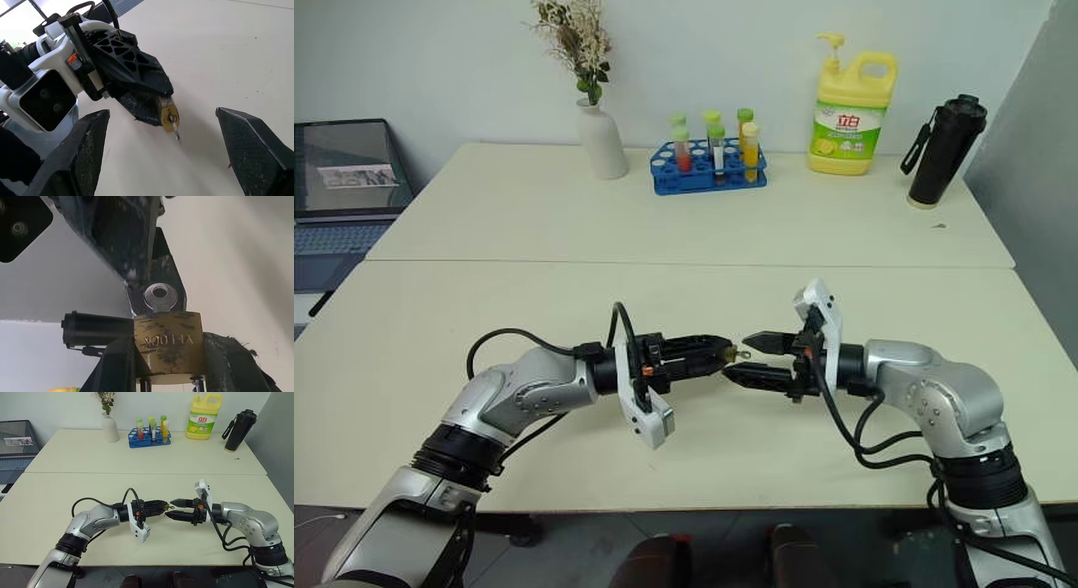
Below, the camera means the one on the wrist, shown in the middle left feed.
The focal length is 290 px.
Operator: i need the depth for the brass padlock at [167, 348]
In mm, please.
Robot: Its depth is about 92 millimetres.
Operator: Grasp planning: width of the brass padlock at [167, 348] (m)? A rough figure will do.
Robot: Approximately 0.02 metres.
